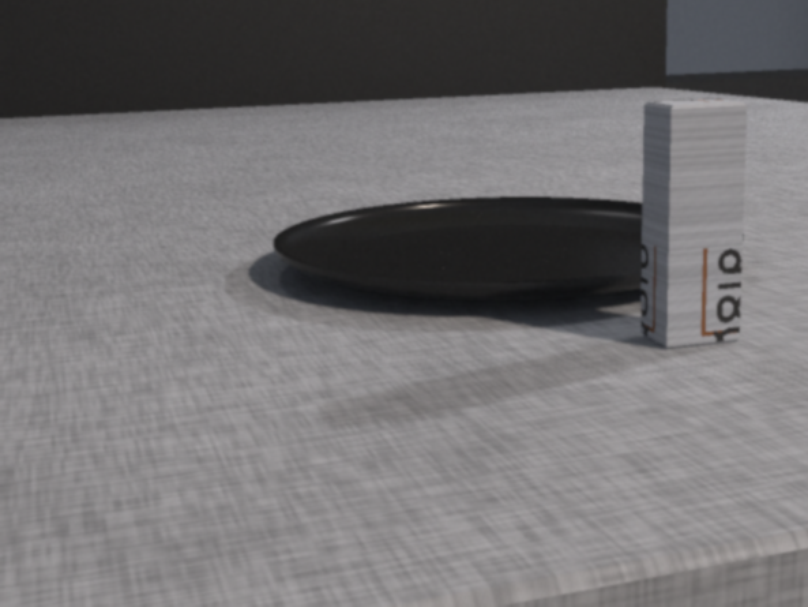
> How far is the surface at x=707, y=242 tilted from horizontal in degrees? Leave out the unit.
90
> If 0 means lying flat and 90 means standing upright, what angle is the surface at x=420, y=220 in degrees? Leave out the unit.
21
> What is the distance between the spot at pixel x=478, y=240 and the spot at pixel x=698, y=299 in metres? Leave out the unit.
0.137
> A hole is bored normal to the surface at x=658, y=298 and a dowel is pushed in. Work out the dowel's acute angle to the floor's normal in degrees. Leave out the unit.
90
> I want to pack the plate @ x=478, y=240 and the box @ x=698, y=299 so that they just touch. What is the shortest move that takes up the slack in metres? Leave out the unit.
0.020
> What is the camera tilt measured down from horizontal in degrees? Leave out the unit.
14
